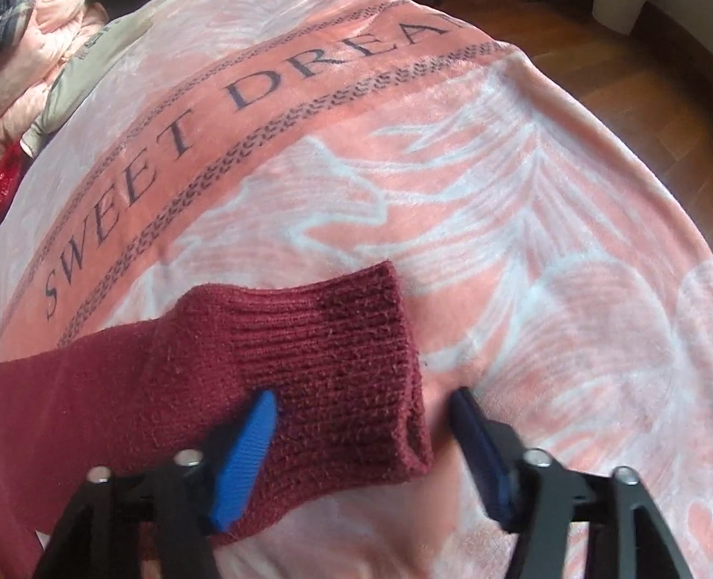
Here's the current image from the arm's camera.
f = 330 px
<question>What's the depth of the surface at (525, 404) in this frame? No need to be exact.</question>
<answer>0.10m.</answer>
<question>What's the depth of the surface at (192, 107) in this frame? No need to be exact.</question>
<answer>0.17m.</answer>
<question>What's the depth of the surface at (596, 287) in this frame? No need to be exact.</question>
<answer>0.10m.</answer>
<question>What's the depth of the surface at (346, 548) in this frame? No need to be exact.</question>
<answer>0.09m.</answer>
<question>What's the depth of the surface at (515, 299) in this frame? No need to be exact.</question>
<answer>0.11m.</answer>
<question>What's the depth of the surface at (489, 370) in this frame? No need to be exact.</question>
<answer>0.10m.</answer>
